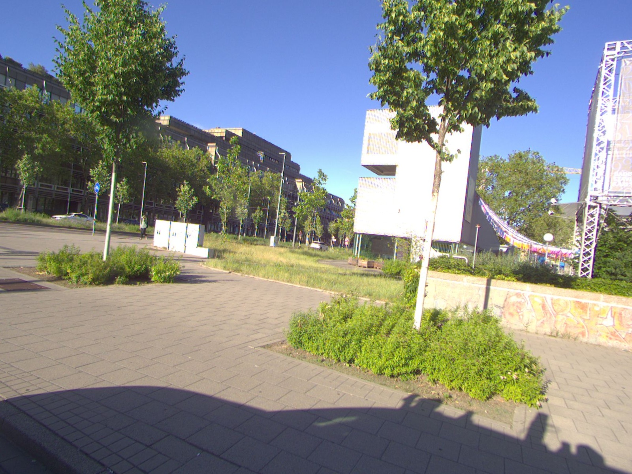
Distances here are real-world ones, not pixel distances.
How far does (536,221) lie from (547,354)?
68098 mm

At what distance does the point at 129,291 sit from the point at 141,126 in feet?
12.4

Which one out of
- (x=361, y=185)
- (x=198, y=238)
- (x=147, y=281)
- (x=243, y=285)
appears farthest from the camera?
(x=361, y=185)

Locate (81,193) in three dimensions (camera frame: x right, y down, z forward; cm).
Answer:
(-4079, -725, 6820)

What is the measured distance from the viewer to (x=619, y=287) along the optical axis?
11473 millimetres

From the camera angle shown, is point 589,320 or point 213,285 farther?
point 213,285

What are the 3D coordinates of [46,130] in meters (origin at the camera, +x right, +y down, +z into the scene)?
(-37.02, -14.03, 54.15)

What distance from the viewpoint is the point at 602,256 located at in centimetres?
1395

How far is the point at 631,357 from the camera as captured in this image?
653 cm

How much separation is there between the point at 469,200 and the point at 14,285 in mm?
31746

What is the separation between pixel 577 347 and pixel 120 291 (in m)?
8.33

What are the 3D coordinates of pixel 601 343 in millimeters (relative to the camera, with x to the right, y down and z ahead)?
(5368, 1934, 7251)

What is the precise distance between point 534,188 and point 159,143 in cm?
6787

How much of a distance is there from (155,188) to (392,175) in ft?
155

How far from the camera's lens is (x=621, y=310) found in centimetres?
715

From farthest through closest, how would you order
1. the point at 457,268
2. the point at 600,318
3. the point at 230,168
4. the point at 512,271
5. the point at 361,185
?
the point at 361,185, the point at 230,168, the point at 512,271, the point at 457,268, the point at 600,318

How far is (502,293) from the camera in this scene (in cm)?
813

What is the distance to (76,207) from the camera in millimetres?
67959

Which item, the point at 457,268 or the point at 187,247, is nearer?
the point at 457,268

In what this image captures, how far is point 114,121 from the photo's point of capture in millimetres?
8646

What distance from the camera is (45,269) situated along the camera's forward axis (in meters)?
8.48

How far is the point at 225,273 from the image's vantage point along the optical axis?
1167 cm

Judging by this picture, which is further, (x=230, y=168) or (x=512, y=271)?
(x=230, y=168)
